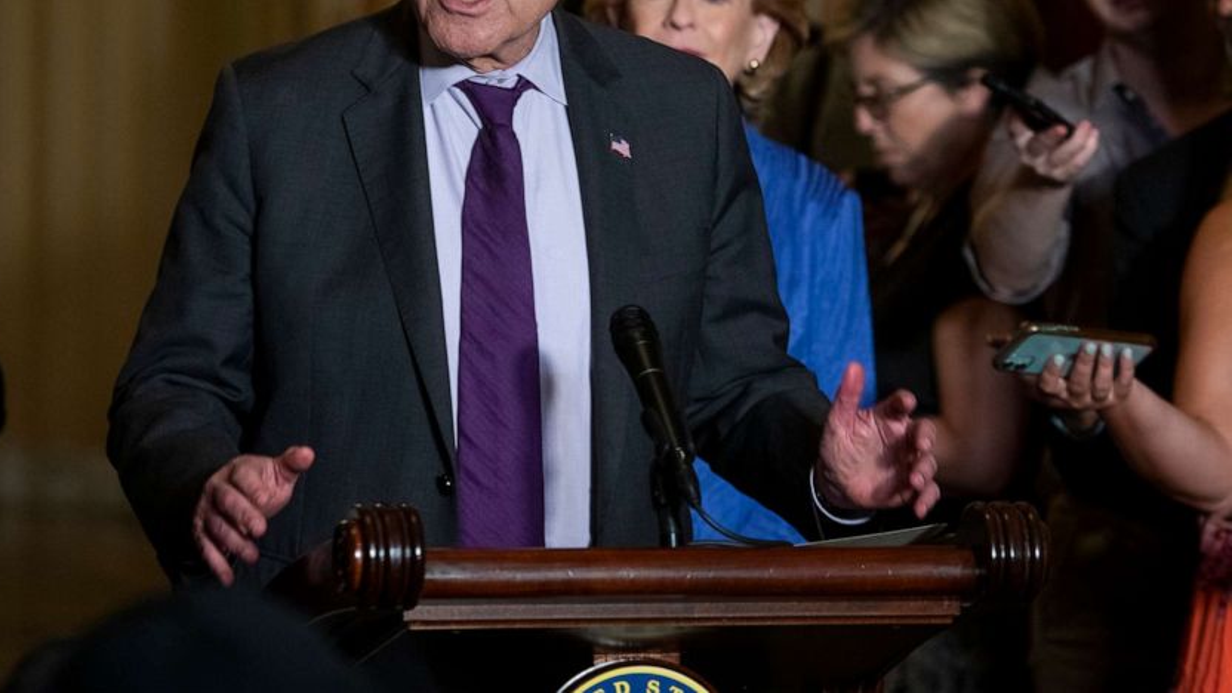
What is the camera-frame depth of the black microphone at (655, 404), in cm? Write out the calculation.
Opposite edges: (630, 304), (687, 504)
Actual size across the view: about 22.0 cm
Apparent size = sqrt((687 - 630)^2 + (504 - 304)^2) = 208 px
Focal length: about 4170 px
Distance from the camera = focal length * actual size / apparent size = 4170 * 22.0 / 208 = 441.1 cm
